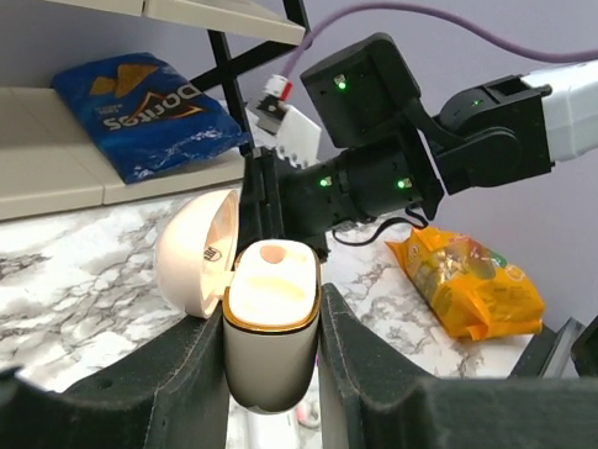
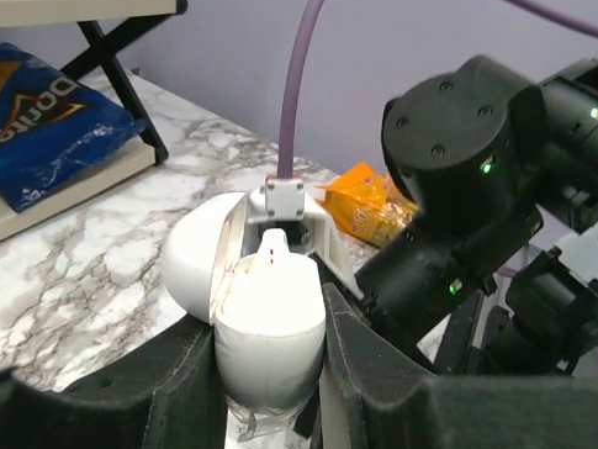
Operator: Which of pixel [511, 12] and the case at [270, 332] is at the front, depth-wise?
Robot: case at [270, 332]
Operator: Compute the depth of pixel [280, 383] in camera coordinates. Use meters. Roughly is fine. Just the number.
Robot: 0.10
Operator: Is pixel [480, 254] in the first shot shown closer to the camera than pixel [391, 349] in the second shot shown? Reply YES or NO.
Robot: NO
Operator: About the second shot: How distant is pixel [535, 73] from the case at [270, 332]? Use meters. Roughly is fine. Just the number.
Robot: 0.69
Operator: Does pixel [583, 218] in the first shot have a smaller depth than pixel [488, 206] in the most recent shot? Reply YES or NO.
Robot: NO
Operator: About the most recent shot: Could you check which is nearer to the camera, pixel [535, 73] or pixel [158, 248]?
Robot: pixel [158, 248]
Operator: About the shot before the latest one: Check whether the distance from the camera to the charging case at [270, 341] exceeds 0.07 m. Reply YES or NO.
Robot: YES
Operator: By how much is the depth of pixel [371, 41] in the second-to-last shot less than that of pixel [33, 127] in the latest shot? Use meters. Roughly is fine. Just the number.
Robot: 0.22
